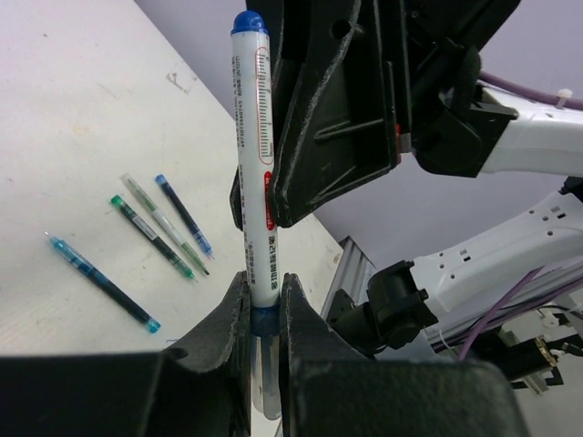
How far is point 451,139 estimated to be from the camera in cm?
24.5

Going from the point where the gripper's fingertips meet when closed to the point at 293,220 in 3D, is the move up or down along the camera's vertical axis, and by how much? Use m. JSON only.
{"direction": "up", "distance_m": 0.025}

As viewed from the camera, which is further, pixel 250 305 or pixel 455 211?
pixel 455 211

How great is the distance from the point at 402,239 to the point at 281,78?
668 millimetres

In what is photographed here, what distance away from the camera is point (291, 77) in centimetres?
13.8

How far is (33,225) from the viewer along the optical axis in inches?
11.34

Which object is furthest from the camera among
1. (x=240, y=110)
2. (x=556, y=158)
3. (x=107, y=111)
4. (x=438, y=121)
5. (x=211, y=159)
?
(x=211, y=159)

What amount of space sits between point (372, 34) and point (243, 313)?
4.94 inches

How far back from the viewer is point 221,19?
689mm

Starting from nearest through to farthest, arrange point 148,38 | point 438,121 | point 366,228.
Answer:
point 438,121 → point 148,38 → point 366,228

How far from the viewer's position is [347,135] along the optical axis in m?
0.16

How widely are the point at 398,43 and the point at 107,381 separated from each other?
17.5 cm

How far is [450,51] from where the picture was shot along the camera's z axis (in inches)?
8.73

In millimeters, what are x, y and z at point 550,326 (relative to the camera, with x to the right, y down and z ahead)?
(824, 342, 1141)

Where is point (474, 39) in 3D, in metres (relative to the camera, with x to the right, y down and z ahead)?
(0.111, -0.114, 0.220)

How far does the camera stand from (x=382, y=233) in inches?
30.01

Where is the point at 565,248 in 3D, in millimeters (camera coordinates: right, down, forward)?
(281, 29, 367)

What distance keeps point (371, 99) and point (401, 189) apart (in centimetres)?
58.8

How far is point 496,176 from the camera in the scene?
0.66 metres

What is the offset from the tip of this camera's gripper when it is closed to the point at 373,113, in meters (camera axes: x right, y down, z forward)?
(0.042, -0.073, 0.012)

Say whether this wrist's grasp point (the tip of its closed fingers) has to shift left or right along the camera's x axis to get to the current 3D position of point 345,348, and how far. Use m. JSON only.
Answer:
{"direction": "right", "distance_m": 0.019}

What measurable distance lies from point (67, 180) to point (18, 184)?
4.3cm

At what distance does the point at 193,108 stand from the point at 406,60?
511 mm

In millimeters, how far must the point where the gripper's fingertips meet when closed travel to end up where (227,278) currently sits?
291

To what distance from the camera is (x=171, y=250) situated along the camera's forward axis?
0.37 metres

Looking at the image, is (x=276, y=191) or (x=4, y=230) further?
(x=4, y=230)
